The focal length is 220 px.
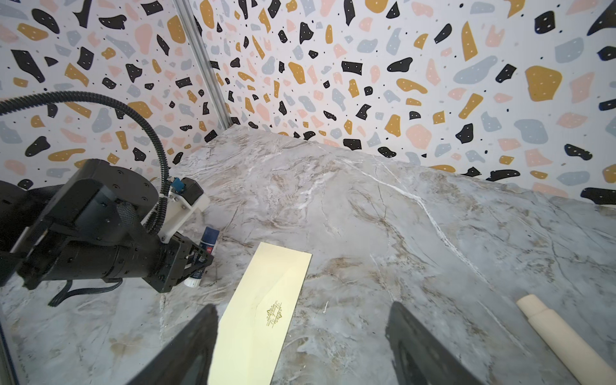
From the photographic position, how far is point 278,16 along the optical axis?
0.540 m

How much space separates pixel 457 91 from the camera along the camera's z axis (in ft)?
1.430

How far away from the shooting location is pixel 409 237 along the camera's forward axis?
402 mm

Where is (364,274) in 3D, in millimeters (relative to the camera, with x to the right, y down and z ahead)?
(104, 133, 365)

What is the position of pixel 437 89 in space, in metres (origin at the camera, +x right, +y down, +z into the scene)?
(0.281, -0.199, 0.453)

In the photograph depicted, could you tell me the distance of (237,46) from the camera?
655 millimetres

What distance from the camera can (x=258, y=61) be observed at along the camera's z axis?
64.8cm

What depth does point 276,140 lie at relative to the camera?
0.720 metres

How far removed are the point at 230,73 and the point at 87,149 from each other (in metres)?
0.453

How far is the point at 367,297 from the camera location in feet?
1.108

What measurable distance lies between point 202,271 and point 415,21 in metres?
0.581

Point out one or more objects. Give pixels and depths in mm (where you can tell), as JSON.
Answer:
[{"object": "blue glue stick", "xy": [207, 239], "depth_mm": 390}, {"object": "pale wooden roller", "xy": [560, 336]}]

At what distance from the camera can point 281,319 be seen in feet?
1.088

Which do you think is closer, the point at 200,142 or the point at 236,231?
the point at 236,231

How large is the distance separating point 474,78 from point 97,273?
25.46 inches

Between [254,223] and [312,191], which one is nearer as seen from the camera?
[254,223]

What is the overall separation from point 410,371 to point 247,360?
0.975 feet

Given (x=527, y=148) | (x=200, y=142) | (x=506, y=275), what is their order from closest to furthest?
(x=506, y=275) → (x=527, y=148) → (x=200, y=142)
